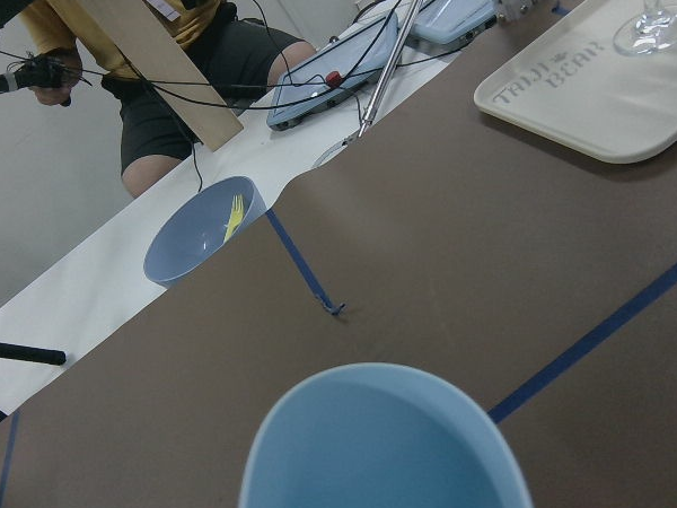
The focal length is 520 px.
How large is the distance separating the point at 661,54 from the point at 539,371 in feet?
1.025

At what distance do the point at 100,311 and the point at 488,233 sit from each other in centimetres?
76.9

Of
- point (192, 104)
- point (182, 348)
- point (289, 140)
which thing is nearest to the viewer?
point (182, 348)

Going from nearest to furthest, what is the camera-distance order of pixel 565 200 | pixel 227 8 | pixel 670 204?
pixel 670 204 → pixel 565 200 → pixel 227 8

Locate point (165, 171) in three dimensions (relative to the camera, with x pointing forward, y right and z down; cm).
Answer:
(127.7, -42.0, -20.2)

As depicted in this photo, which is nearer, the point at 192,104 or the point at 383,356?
the point at 383,356

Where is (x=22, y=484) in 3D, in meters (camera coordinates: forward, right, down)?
(0.534, -0.324, 0.236)

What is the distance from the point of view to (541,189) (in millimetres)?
418

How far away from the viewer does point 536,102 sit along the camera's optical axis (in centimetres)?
49.2

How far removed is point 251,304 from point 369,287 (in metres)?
0.140

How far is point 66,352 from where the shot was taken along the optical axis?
2.998 feet

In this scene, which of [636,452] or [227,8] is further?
[227,8]

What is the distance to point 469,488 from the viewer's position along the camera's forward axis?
0.592 ft

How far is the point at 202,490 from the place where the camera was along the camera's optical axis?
40.0 centimetres

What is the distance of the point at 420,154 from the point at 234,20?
1.142m

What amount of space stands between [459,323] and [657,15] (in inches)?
13.21

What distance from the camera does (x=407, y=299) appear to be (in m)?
0.417

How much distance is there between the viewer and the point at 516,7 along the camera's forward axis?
60.3 centimetres

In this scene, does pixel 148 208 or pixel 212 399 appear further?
pixel 148 208

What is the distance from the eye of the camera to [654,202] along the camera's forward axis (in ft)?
1.162

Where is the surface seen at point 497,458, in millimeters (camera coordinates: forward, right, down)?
(174, 53, 68)

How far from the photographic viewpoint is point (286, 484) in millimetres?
185

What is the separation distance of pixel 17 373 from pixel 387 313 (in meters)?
0.850
